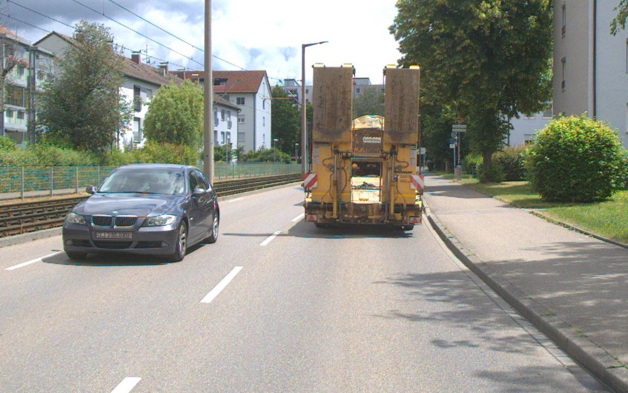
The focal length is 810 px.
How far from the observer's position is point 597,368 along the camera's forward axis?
6187 mm

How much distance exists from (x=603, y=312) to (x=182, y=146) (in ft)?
181

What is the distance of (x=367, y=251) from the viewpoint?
44.9 ft

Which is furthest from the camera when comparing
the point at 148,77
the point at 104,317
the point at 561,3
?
the point at 148,77

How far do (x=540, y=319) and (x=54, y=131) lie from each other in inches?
1559

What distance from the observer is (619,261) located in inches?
448

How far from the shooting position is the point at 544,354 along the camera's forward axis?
6.62 metres

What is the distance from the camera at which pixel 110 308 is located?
8.31 metres

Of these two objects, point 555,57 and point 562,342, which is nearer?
point 562,342

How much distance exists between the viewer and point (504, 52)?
42823 millimetres

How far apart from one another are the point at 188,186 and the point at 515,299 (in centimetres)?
709

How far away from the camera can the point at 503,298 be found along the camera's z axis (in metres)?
9.40

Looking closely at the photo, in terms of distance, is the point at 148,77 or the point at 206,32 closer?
the point at 206,32

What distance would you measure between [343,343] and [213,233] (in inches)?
343

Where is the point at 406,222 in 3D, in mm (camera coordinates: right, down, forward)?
(1940, 525, 16939)

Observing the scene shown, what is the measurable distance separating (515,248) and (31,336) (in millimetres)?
8301

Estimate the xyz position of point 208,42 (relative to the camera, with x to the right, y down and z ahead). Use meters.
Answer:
(-3.98, -5.50, 30.46)

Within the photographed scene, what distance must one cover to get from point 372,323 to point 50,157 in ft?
110

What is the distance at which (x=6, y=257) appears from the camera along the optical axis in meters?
12.2

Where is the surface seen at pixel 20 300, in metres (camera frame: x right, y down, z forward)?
(-3.08, 1.03, 8.72)

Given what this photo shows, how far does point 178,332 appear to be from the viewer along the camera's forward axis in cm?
726

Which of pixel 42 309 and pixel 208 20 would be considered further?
pixel 208 20

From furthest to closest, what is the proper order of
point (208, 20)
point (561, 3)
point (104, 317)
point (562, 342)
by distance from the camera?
1. point (561, 3)
2. point (208, 20)
3. point (104, 317)
4. point (562, 342)
